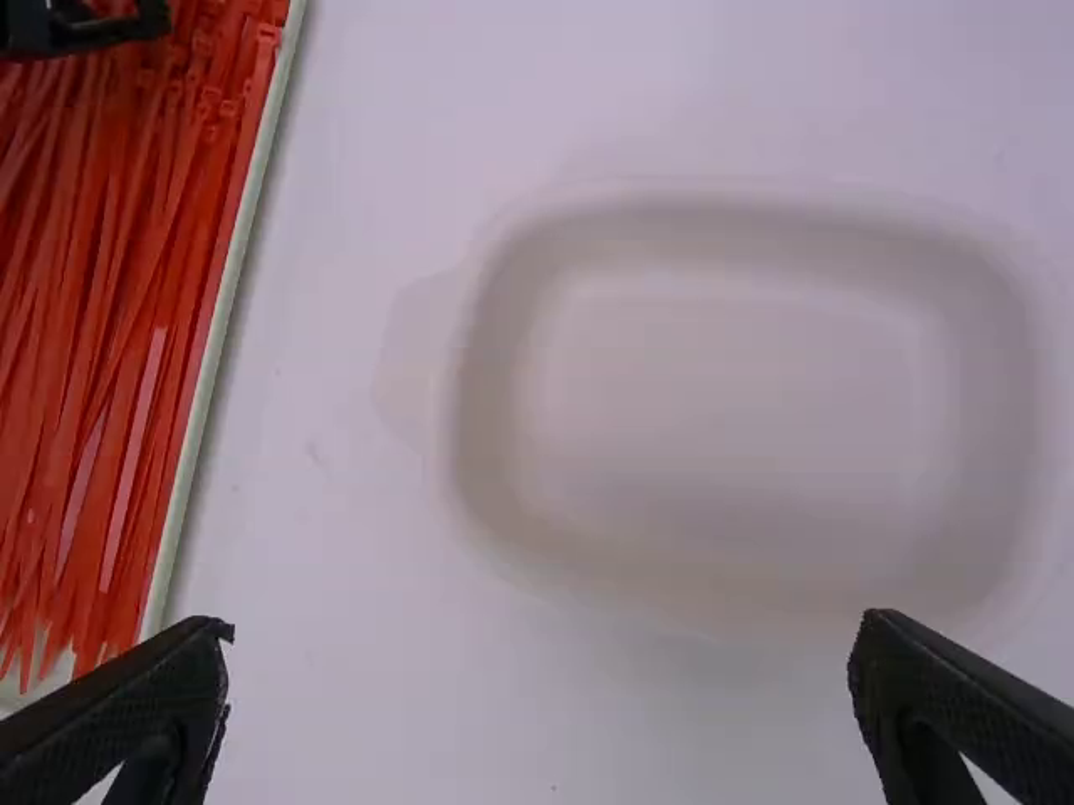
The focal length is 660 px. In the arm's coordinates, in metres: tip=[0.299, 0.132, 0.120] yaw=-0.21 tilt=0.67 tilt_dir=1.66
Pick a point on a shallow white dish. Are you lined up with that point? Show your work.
Shallow white dish: at (739, 403)
Where the gripper would land if it went straight down: (639, 578)
Error right in the image ≈ 0.040 m
Error up in the image ≈ 0.064 m
Image right, in the arm's axes = (cos(yaw), sin(yaw)) = (cos(-0.21), sin(-0.21)) = (0.978, -0.208)
Image up, in the arm's axes = (-sin(yaw), cos(yaw)) = (0.208, 0.978)
Move = error right × image right + error up × image up = 0.040 × (0.978, -0.208) + 0.064 × (0.208, 0.978) = (0.052, 0.054) m
Goal = tip + move = (0.299, 0.132) + (0.052, 0.054) = (0.351, 0.186) m
Distance to move = √(0.052² + 0.054²) = 0.075 m
Lined up (within 0.02 m)? 0.075 ≥ 0.02, so no
